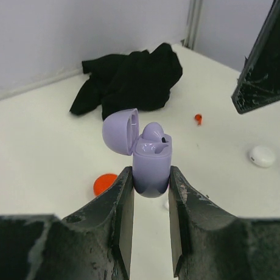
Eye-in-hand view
**Question:** Depth of the spot at pixel (192, 45) from the viewer?
**Answer:** 35.1 inches

**Question:** nearer the camera? the spot at pixel (165, 59) or the charging case @ (151, 167)
**Answer:** the charging case @ (151, 167)

**Question:** is the spot at pixel (34, 27) closer than 30 inches to the camera
Write 1 for yes and 0 for no.
**Answer:** 1

**Question:** Is the gap between the camera and the spot at pixel (153, 185) smaller than 2.5 inches? Write 1 for yes and 0 for no.
**Answer:** 0

**Question:** Who is nearer to the camera, the spot at pixel (36, 155) or the spot at pixel (206, 8)?
**Answer:** the spot at pixel (36, 155)

**Question:** Taking depth into account, what's the distance between the spot at pixel (36, 155) and the charging case @ (151, 167)?
**Answer:** 14.9 inches

